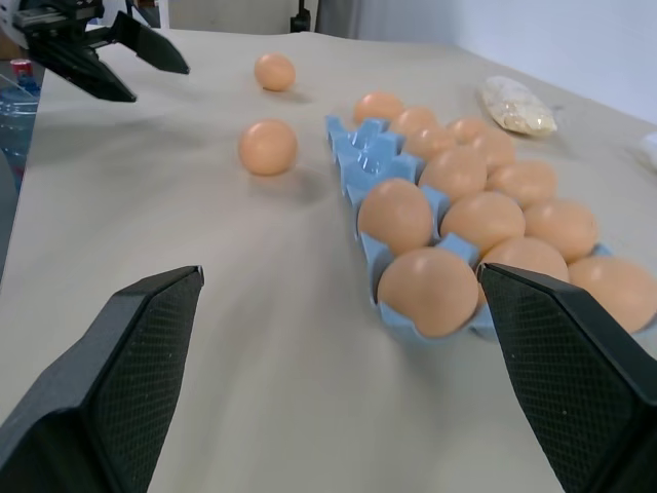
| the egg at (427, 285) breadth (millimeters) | 43 |
